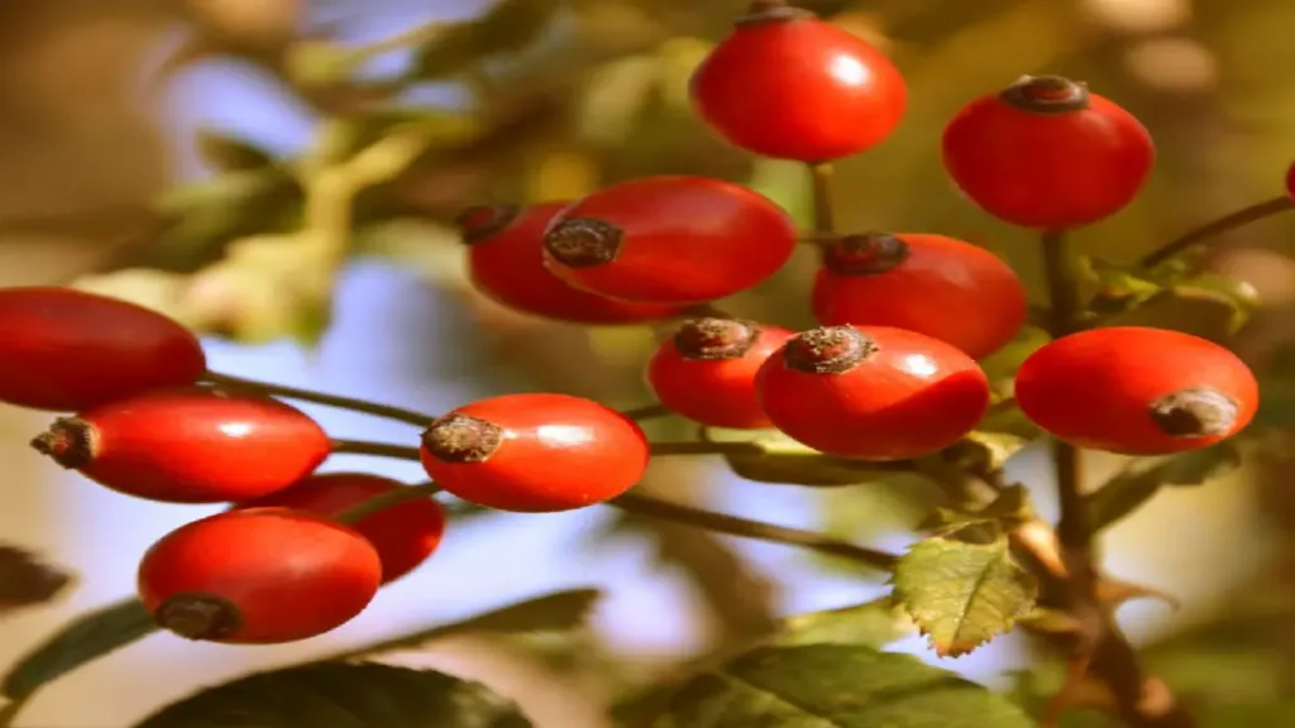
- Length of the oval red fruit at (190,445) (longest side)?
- 19 mm
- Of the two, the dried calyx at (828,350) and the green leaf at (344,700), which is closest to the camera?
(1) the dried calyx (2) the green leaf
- 1
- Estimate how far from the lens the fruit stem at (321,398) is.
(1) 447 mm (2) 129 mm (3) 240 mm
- 2
